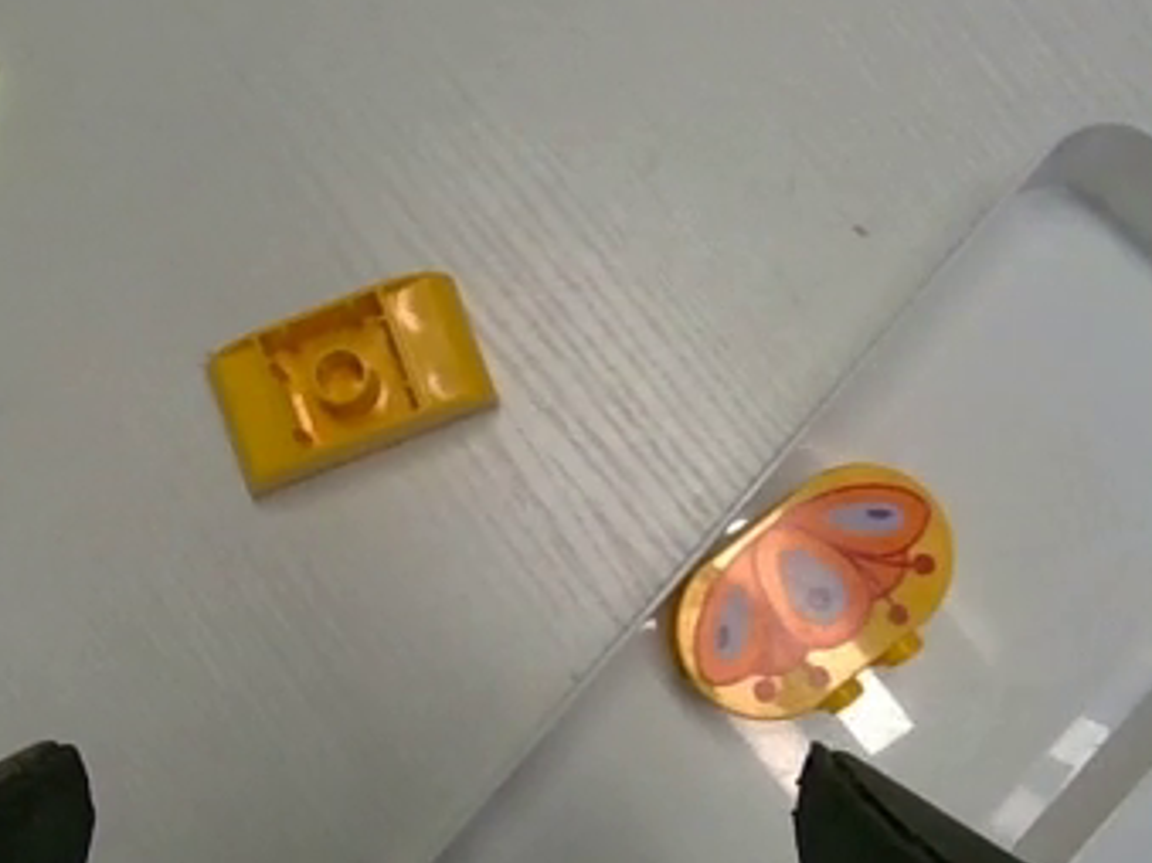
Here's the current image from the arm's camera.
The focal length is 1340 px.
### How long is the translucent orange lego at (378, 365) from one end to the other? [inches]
Best guess, 2 in.

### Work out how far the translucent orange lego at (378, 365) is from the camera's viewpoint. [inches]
Estimated at 12 in.

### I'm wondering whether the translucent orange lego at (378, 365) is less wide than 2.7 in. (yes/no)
Yes.

